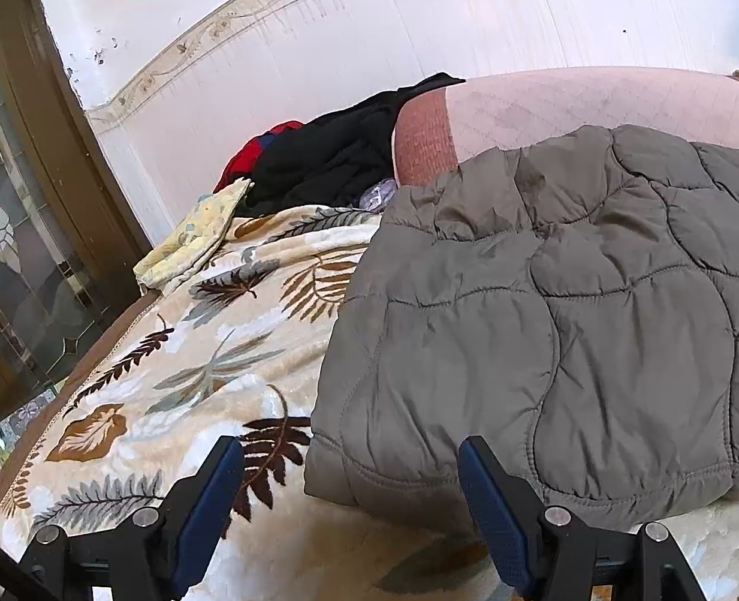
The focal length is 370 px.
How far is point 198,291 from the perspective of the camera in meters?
0.53

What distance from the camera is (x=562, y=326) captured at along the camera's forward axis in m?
0.16

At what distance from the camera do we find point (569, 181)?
23.5 centimetres

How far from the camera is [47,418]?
411 millimetres

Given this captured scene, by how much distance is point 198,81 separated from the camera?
2.492 feet

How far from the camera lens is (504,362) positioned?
163 millimetres

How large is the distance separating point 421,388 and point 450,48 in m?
0.72

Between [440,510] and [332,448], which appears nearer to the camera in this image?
[440,510]

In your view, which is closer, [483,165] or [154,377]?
[483,165]

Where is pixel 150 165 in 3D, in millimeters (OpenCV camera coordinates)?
(-664, -441, 946)

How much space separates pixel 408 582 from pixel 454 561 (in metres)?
0.03

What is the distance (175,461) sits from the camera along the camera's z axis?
0.26 m

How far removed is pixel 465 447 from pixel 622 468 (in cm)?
8.0

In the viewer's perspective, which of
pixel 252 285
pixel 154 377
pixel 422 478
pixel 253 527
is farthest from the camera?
pixel 252 285

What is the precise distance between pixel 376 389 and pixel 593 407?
0.11m

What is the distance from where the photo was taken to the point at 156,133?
0.88 metres

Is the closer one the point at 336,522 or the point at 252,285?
the point at 336,522

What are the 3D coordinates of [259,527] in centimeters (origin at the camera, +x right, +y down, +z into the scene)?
(-7.0, 14.5, 19.7)

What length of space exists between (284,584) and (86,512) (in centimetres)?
24.4

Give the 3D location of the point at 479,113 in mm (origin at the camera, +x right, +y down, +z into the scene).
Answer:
(154, -264, 454)

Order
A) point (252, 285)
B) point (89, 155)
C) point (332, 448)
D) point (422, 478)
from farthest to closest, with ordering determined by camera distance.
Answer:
point (89, 155)
point (252, 285)
point (332, 448)
point (422, 478)

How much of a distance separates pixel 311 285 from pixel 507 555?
411 millimetres

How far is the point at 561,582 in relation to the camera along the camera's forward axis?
47 mm
